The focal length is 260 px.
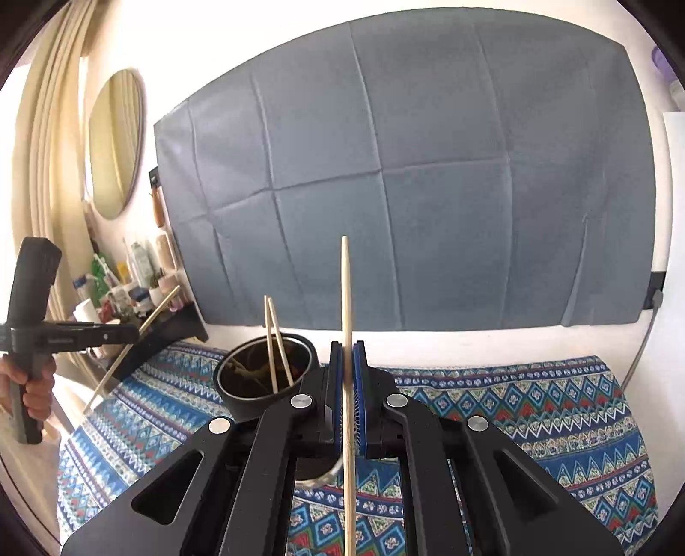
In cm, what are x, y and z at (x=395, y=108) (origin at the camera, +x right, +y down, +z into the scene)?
(8.5, -28.1, 34.4)

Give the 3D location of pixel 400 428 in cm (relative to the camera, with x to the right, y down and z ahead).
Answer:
(1.8, 4.4, 7.0)

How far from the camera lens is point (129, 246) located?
70.7cm

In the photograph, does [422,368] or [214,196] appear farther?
[214,196]

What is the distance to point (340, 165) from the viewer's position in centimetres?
41.3

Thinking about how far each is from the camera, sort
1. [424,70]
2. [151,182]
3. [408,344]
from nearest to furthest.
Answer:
[424,70]
[408,344]
[151,182]

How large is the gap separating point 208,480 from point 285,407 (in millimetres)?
36

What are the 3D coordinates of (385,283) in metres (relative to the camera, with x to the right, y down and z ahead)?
(0.079, -0.003, 0.476)

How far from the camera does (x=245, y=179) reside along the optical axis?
47.9 centimetres

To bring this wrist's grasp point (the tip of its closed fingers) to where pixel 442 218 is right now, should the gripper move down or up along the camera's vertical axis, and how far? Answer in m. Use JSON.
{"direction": "up", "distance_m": 0.144}

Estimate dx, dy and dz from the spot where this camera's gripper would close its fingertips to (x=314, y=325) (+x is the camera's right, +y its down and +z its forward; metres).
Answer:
(-0.061, 0.054, 0.450)

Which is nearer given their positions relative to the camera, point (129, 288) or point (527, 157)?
point (527, 157)

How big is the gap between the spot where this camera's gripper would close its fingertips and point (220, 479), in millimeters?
88

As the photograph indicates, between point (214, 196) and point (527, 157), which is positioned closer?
point (527, 157)

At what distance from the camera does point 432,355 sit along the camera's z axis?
1.467 feet

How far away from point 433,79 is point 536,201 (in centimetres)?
25.5

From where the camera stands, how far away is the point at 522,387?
29.8 centimetres

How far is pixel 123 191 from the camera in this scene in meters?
0.62

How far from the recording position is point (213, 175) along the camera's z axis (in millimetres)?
500

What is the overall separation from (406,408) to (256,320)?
611 millimetres

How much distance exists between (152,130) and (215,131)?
0.937ft

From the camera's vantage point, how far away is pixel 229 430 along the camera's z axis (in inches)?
2.47

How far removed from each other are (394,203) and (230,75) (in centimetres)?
44.9

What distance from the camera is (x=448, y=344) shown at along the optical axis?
0.47 metres

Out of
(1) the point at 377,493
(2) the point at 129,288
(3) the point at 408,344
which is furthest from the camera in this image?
(2) the point at 129,288

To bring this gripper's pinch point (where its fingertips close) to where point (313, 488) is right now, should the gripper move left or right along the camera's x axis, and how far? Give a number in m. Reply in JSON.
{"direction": "left", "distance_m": 0.035}

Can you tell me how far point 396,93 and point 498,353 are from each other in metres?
0.49
